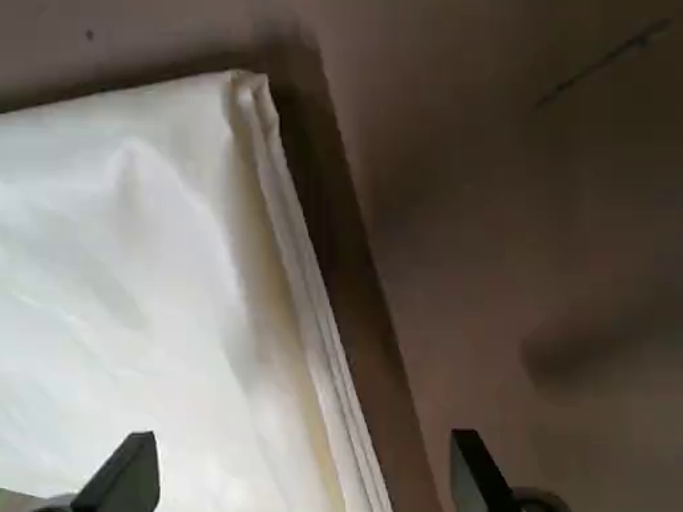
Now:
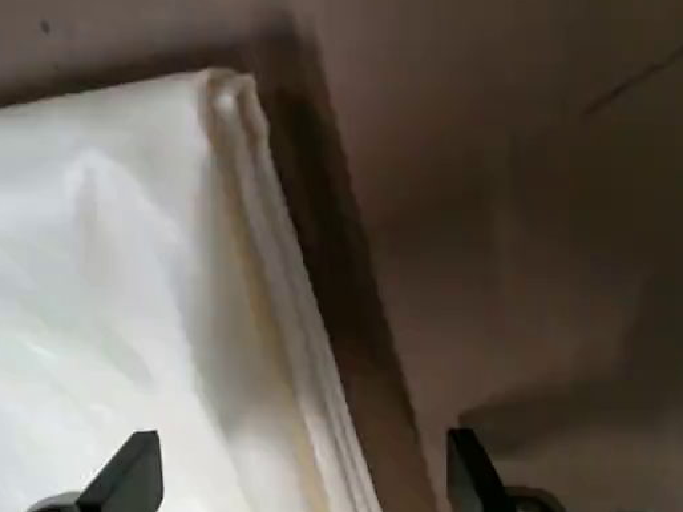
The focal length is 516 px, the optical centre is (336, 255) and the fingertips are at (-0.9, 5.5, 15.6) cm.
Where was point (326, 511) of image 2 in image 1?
[329, 458]
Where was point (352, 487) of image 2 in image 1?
[352, 438]
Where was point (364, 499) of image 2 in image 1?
[362, 448]
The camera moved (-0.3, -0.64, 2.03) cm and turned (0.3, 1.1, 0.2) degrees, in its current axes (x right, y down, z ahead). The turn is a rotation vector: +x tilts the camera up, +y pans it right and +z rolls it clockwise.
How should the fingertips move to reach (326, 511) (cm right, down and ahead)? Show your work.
In image 1: (329, 458)
Lens distortion: small
With the camera's turn undone = (329, 458) rotated by (-0.3, -1.1, -0.2) degrees = (320, 461)
Disparity in y = 461 − 511 = -50 px
Pixels from centre = 461 − 255 = 206 px
Depth = (focal length × move down − pixels from centre × move ahead) ÷ disparity = (516 × (-0.64) − 206 × 2.03) ÷ (-50) = (-330.24 − 418.18) ÷ (-50) = -748.42 ÷ (-50) = 15.0 cm
Right of the camera = (x − centre x) × depth ÷ focal length = (326 − 336) × 15.0 ÷ 516 = -0.3 cm
Down from the camera = (y − centre y) × depth ÷ focal length = (511 − 255) × 15.0 ÷ 516 = 7.4 cm
From the fingertips = (right, down, depth) − fingertips = (-0.3, 7.4, 15.0) − (-0.9, 5.5, 15.6) = (0.6, 1.9, -0.6) cm
Between the fingers? no
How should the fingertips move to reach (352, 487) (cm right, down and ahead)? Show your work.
In image 1: (352, 438)
Lens distortion: small
With the camera's turn undone = (352, 438) rotated by (-0.3, -1.1, -0.2) degrees = (343, 441)
Disparity in y = 441 − 487 = -46 px
Pixels from centre = 441 − 255 = 186 px
Depth = (focal length × move down − pixels from centre × move ahead) ÷ disparity = (516 × (-0.64) − 186 × 2.03) ÷ (-46) = (-330.24 − 377.58) ÷ (-46) = -707.82 ÷ (-46) = 15.4 cm
Right of the camera = (x − centre x) × depth ÷ focal length = (352 − 336) × 15.4 ÷ 516 = 0.5 cm
Down from the camera = (y − centre y) × depth ÷ focal length = (487 − 255) × 15.4 ÷ 516 = 6.9 cm
From the fingertips = (right, down, depth) − fingertips = (0.5, 6.9, 15.4) − (-0.9, 5.5, 15.6) = (1.4, 1.4, -0.2) cm
Between the fingers? maybe
